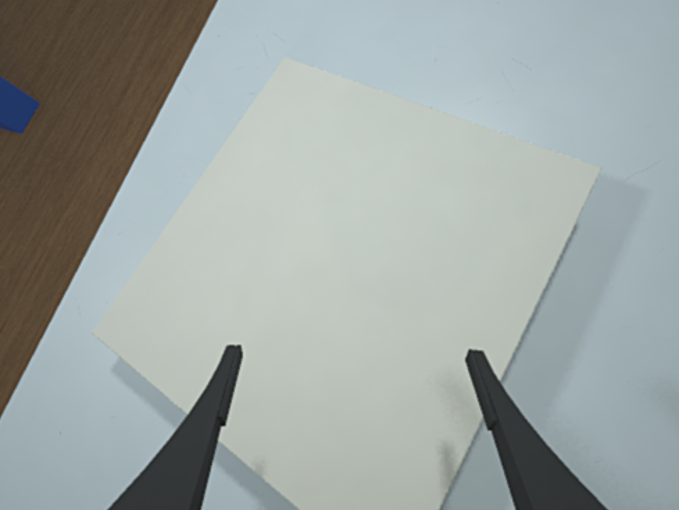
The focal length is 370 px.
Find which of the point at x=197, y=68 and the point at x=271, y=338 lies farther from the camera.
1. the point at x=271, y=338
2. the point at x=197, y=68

2.

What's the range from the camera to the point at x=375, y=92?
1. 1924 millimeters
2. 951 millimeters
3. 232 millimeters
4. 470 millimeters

3.

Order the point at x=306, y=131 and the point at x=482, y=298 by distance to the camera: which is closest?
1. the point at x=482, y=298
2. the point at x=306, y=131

1.

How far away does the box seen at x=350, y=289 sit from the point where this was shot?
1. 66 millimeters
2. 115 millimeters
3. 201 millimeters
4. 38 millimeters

3.

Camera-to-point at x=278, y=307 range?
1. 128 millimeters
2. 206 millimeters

2.

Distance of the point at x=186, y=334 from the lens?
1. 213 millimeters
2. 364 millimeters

1.

